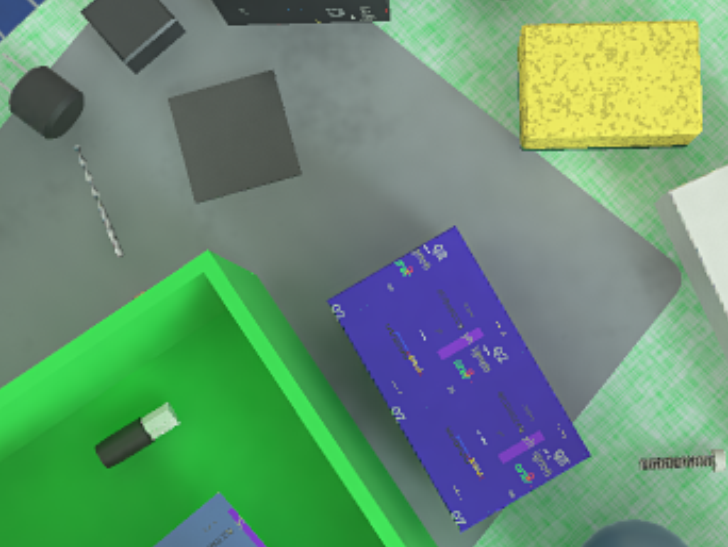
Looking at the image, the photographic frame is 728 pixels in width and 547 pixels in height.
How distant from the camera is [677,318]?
0.594m

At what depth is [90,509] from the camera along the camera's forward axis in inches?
23.82

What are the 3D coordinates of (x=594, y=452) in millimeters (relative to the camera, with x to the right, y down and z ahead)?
(115, 89, 591)

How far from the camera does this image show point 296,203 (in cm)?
61.3

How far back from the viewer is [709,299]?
0.569 m

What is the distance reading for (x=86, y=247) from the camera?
0.620m

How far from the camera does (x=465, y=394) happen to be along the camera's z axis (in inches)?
20.66

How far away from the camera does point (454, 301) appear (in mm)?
529

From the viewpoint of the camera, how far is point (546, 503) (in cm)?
59.1

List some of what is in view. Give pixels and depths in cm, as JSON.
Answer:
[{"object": "sponge", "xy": [609, 86], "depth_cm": 56.9}, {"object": "charger", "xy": [43, 101], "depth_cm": 60.1}]
